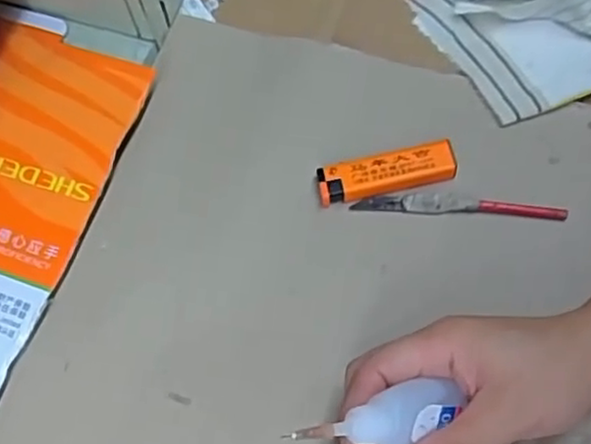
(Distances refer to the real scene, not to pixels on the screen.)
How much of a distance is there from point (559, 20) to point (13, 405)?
15.82 inches

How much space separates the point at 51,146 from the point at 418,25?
252 millimetres

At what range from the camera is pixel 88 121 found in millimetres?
428

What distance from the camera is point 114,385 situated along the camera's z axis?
36.2cm

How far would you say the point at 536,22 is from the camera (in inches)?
17.67

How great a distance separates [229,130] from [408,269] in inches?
5.70

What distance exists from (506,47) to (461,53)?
0.03 metres

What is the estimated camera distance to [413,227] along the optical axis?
15.70 inches

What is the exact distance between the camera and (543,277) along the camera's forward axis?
1.249ft

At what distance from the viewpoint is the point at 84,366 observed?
0.37 metres

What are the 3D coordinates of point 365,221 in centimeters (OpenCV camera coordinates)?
(4.2, 0.2, 40.3)

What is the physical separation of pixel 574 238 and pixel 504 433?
157mm

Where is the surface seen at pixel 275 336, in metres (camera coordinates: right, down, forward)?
(-0.011, 0.067, 0.374)

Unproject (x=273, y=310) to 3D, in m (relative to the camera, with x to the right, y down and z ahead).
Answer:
(-0.013, 0.053, 0.384)

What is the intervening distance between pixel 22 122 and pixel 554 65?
33.4 cm

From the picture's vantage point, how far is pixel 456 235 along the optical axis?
0.39 meters

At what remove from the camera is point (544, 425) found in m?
0.28

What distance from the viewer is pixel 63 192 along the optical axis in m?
0.41
